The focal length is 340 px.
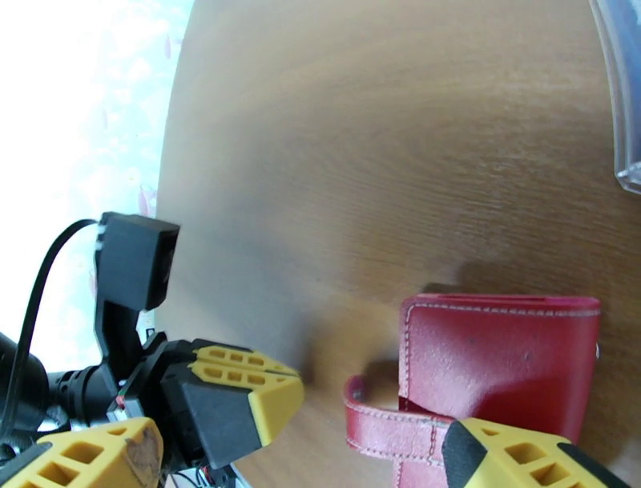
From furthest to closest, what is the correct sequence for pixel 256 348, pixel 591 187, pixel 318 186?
pixel 256 348, pixel 318 186, pixel 591 187

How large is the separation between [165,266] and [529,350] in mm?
160

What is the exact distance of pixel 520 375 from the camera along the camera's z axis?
0.283 ft

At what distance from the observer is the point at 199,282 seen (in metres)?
0.35

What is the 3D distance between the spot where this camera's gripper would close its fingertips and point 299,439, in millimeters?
145

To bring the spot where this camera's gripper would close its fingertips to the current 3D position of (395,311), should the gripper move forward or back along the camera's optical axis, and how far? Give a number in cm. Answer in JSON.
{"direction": "forward", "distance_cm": 6.1}

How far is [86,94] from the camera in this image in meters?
0.44

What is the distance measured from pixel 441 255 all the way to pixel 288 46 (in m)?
0.19

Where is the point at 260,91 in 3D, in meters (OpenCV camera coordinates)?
(-0.044, -0.138, 0.242)

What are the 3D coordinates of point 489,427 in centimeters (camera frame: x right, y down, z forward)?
(5.1, 4.8, 8.0)

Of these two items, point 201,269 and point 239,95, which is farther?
point 201,269

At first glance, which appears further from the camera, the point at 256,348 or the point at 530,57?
the point at 256,348

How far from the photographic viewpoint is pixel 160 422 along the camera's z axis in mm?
142

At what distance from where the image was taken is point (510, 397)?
88mm

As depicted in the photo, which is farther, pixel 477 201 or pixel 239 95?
pixel 239 95

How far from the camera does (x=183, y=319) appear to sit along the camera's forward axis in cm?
41.2

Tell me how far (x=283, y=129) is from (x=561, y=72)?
0.18 meters

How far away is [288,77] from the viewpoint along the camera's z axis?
21.2 centimetres

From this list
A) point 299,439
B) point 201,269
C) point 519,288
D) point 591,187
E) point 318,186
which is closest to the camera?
point 591,187

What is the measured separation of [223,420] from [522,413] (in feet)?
0.44

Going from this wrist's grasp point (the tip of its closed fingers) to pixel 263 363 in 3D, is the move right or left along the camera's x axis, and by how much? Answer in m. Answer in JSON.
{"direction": "left", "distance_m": 0.032}

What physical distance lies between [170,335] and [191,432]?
1.161 ft

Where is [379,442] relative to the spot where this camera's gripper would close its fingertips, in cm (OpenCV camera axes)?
(2.4, 2.3, 3.1)

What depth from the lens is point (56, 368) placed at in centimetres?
52.5

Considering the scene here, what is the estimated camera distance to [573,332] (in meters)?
0.07

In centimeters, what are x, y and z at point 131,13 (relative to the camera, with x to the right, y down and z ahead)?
(-35.6, -48.4, 42.1)

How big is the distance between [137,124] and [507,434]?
0.66 meters
